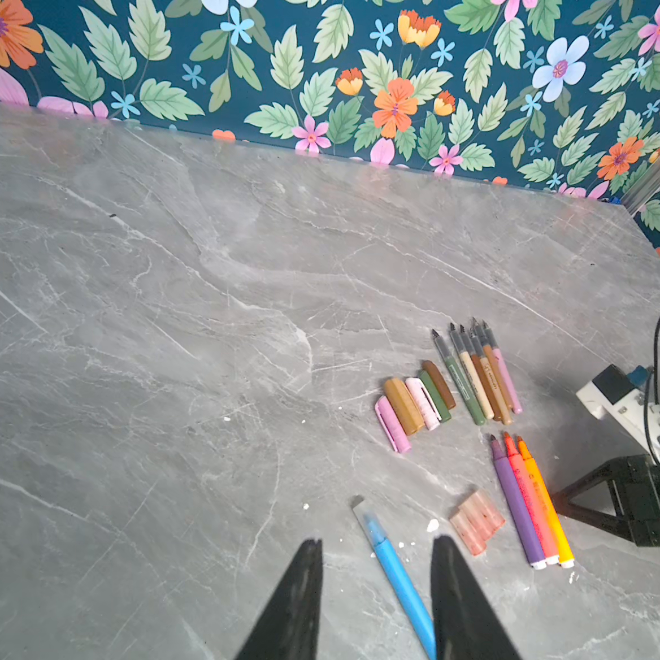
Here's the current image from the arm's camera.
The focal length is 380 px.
Q: Which side of the pink pen seen at (x=509, y=385), left or right in the image, would need padding to protect it from a sideways knock against the blue pen seen at (x=407, y=594)?
A: left
Q: If I put my fingers on the left side of the blue pen seen at (x=407, y=594), from the camera's view, are they between the blue pen seen at (x=407, y=594) and the pink pen seen at (x=509, y=385)?
A: no
Q: When painting this scene from back to front, would the blue pen seen at (x=407, y=594) be painted after the pink pen seen at (x=509, y=385)?
A: yes
Q: Is `depth(the pink pen seen at (x=509, y=385)) - depth(the blue pen seen at (x=407, y=594))` positive or negative?
A: positive
